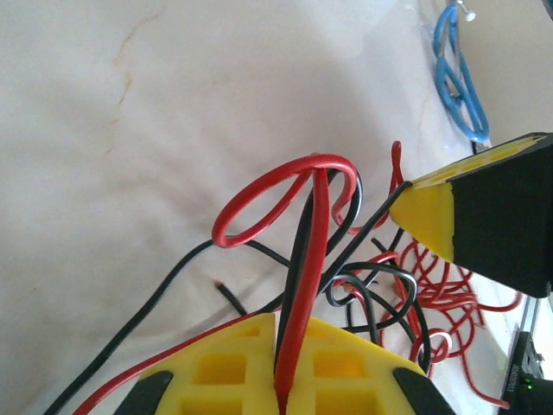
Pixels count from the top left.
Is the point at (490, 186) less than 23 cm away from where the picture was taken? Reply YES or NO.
YES

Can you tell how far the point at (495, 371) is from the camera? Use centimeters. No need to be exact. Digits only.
35

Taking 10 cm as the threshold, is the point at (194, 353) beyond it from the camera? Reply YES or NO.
NO

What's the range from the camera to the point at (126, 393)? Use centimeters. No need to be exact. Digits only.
11

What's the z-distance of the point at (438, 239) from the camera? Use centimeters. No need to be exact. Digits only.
14

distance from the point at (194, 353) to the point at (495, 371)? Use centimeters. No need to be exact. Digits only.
40

